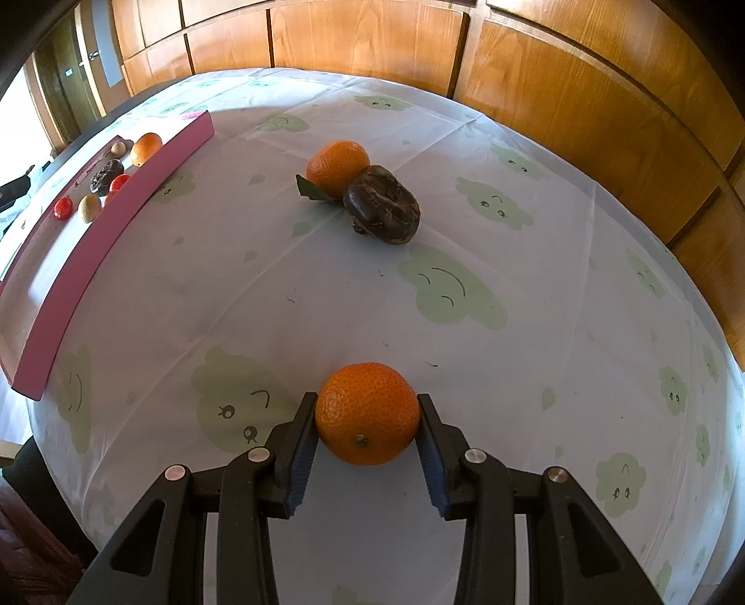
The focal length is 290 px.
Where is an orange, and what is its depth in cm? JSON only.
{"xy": [366, 406], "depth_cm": 9.2}
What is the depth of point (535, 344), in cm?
14.4
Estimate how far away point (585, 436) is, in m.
0.12
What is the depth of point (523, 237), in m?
0.18
